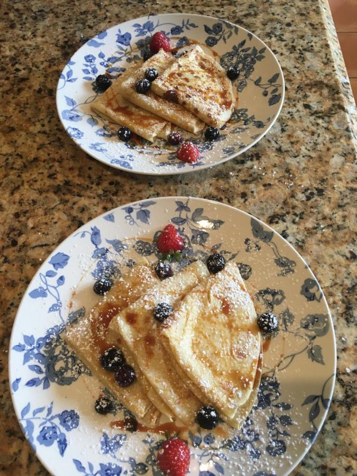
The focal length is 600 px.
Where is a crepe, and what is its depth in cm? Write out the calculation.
Location: (150, 340)
Opposite edges: (157, 285), (177, 418)
Size in the image = √((177 − 157)² + (418 − 285)²) = 134 px
True size ≈ 11.3 cm
Distance from the camera = focal length × true size ÷ size in the image = 600 × 11.3 ÷ 134 = 50.6 cm
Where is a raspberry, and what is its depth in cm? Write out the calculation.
Location: (170, 240)
Opposite edges: (167, 252), (173, 225)
Size in the image = √((173 − 167)² + (252 − 225)²) = 28 px
True size ≈ 2.6 cm
Distance from the camera = focal length × true size ÷ size in the image = 600 × 2.6 ÷ 28 = 55.7 cm
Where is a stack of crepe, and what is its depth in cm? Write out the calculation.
Location: (177, 342)
Opposite edges: (72, 325), (259, 365)
Size in the image = √((259 − 72)² + (365 − 325)²) = 191 px
True size ≈ 16.0 cm
Distance from the camera = focal length × true size ÷ size in the image = 600 × 16.0 ÷ 191 = 50.3 cm
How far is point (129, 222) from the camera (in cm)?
56.4
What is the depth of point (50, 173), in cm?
63.9
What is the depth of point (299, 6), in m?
0.787
